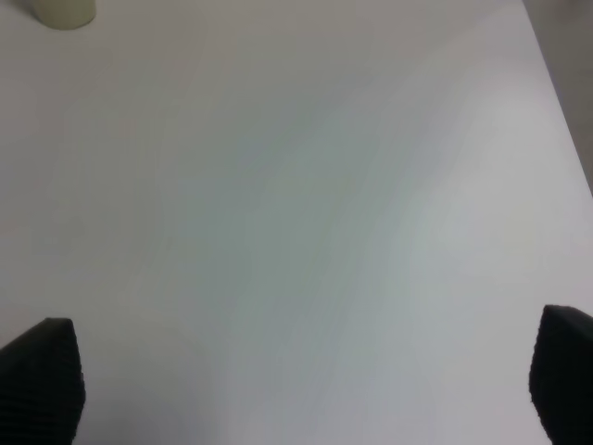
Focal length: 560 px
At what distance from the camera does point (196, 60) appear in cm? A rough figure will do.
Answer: 50 cm
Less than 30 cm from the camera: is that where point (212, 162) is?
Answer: no
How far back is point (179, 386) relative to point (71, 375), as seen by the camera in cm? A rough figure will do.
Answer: 21 cm
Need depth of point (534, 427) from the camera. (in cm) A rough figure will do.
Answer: 33 cm
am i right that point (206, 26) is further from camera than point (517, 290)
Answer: yes
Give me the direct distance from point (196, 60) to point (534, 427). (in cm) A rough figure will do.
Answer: 39 cm
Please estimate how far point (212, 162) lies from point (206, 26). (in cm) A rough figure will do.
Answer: 17 cm
